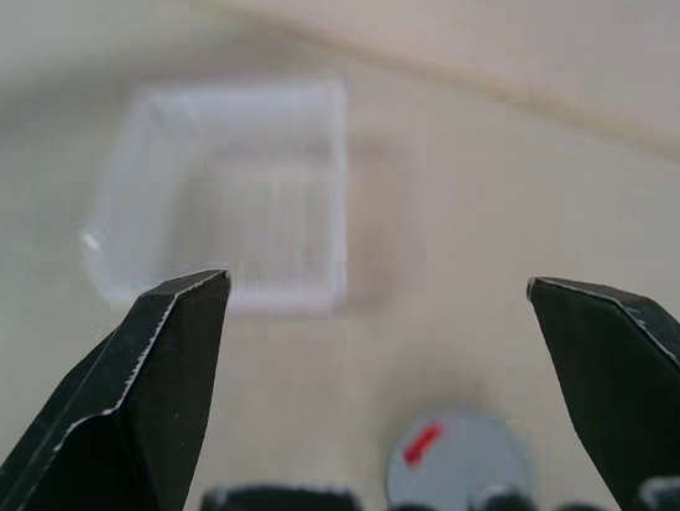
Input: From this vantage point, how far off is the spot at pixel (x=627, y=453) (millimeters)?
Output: 74 millimeters
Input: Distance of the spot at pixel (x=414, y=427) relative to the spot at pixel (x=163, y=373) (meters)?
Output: 0.14 meters
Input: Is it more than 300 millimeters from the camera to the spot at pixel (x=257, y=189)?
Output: Nope
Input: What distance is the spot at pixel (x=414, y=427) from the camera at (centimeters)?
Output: 19 centimeters
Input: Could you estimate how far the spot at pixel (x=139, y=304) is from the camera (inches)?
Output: 3 inches
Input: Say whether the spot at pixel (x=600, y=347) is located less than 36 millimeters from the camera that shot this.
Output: Nope
